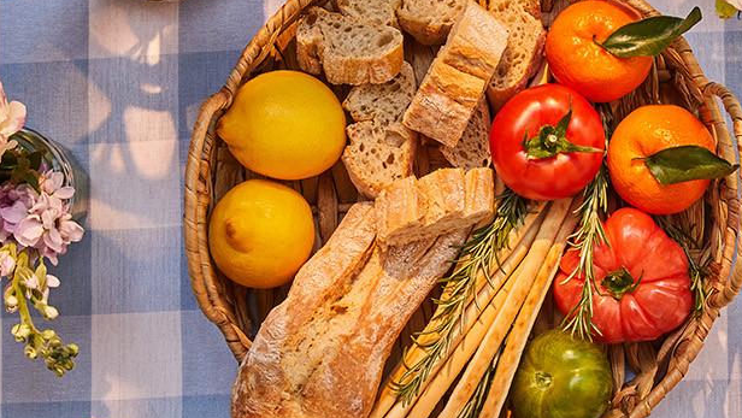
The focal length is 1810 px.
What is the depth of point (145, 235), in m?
1.083
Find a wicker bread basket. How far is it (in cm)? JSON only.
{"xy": [336, 193], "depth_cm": 104.2}
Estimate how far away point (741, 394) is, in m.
1.063
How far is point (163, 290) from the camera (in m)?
1.079
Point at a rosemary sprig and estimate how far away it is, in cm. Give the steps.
Location: (461, 290)
Edge pixels: (404, 402), (516, 196)
Size in pixels = sqrt((516 - 404)^2 + (402 - 196)^2) = 234 px
Physical size ≈ 13.0 cm
Distance from the camera = focal length * physical size / size in pixels = 1810 * 13.0 / 234 = 100.6 cm
